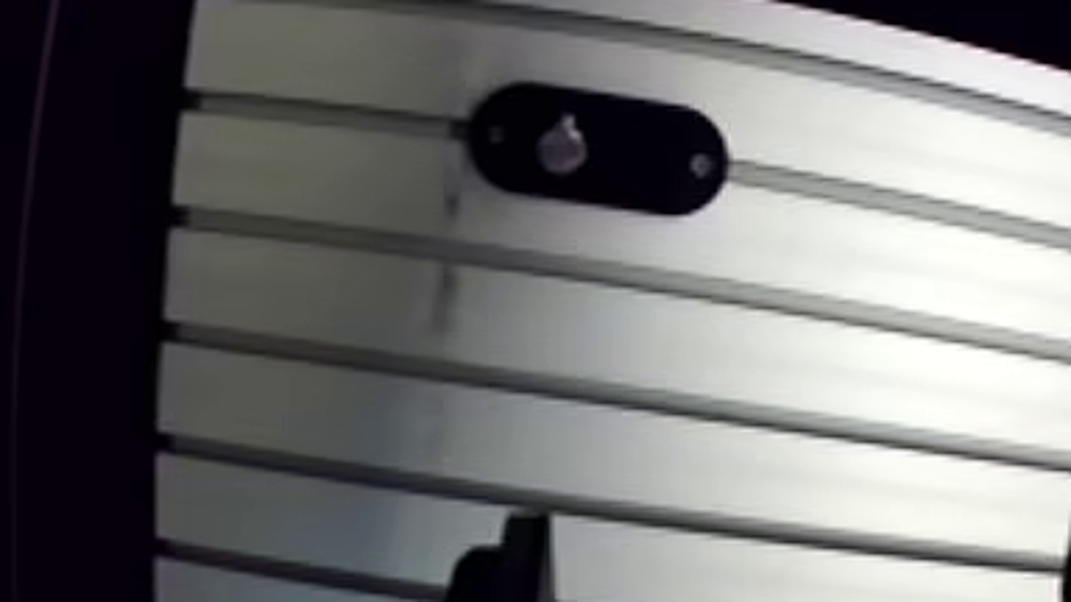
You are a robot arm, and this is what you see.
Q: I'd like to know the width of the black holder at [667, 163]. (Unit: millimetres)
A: 47
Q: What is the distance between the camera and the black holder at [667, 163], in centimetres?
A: 41.9
